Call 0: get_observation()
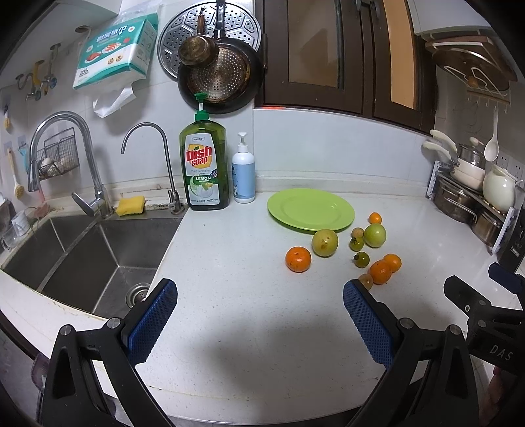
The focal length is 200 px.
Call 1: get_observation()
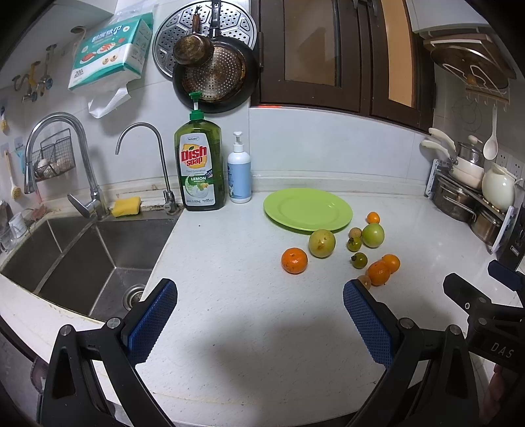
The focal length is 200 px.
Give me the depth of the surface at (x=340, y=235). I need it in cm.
41.1
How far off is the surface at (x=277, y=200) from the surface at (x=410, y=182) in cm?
54.9
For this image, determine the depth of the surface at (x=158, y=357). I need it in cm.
18.4
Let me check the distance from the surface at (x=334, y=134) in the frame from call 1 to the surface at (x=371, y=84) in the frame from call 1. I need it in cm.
26.7
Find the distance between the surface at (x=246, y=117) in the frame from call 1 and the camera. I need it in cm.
49.5
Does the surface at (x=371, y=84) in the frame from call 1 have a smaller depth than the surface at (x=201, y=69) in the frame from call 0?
no
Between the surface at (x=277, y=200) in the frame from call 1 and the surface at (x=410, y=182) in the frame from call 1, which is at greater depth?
surface at (x=410, y=182) in the frame from call 1
